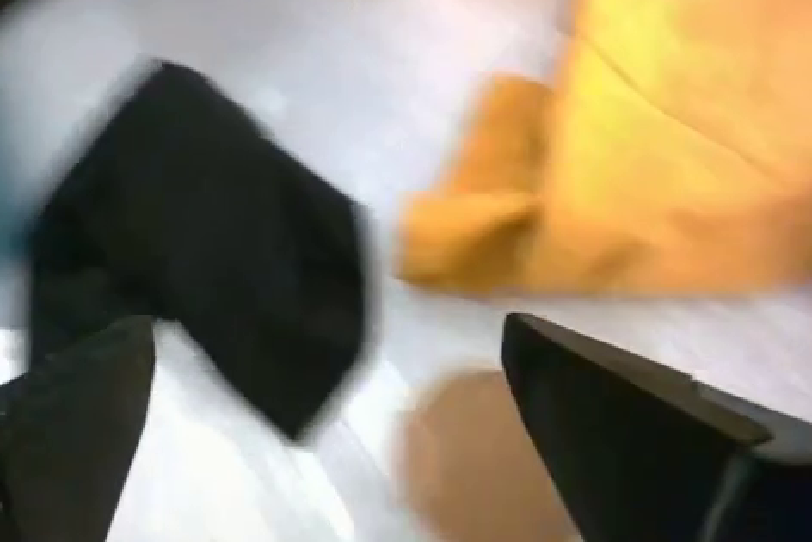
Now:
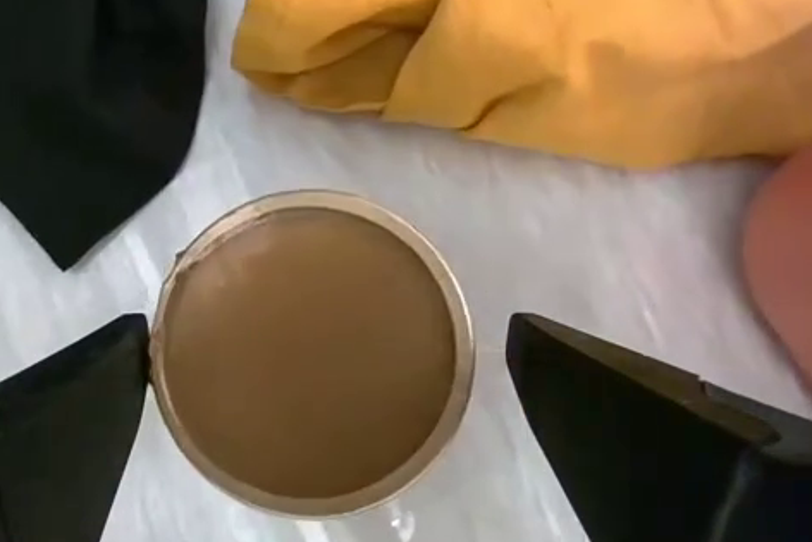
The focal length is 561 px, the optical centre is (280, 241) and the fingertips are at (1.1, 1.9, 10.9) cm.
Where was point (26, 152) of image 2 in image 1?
[260, 359]
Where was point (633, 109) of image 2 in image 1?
[725, 251]
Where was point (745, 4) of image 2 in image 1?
[785, 158]
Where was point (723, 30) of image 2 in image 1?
[773, 181]
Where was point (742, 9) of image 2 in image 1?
[783, 162]
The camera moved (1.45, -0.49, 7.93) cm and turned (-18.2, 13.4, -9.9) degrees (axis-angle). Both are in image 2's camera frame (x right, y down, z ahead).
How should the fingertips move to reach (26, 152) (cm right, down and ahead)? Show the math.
Match in image 1: (260, 359)
Lens distortion: small
Without the rotation = (260, 359) rotated by (18.2, -13.4, 9.9) degrees = (121, 163)
Parallax in x = 121 - 26 = 95 px
Pixels from centre = 121 - 280 = -159 px
Depth = (focal length * move right - pixels from centre * move ahead) / parallax = (561 * 1.45 - (-159) * 7.93) / 95 = (813.45 - (-1260.87)) / 95 = 2074.32 / 95 = 21.8 cm
Right of the camera = (x - centre x) * depth / focal length = (26 - 280) * 21.8 / 561 = -9.9 cm
Down from the camera = (y - centre y) * depth / focal length = (152 - 241) * 21.8 / 561 = -3.5 cm
Offset = (right, down, depth) - fingertips = (-9.9, -3.5, 21.8) - (1.1, 1.9, 10.9) = (-11.0, -5.4, 10.9) cm
Between the fingers? no
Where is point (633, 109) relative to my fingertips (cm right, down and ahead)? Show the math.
Match in image 1: (725, 251)
Lens distortion: small
Without the rotation = (725, 251) rotated by (18.2, -13.4, 9.9) degrees = (557, 138)
Parallax in x = 557 - 633 = -76 px
Pixels from centre = 557 - 280 = 277 px
Depth = (focal length * move right - pixels from centre * move ahead) / parallax = (561 * 1.45 - 277 * 7.93) / (-76) = (813.45 - 2196.61) / (-76) = -1383.16 / (-76) = 18.2 cm
Right of the camera ≈ 11.6 cm
Down from the camera ≈ -4.4 cm
Offset = (right, down, depth) - fingertips = (11.6, -4.4, 18.2) - (1.1, 1.9, 10.9) = (10.5, -6.3, 7.3) cm
Between the fingers? no
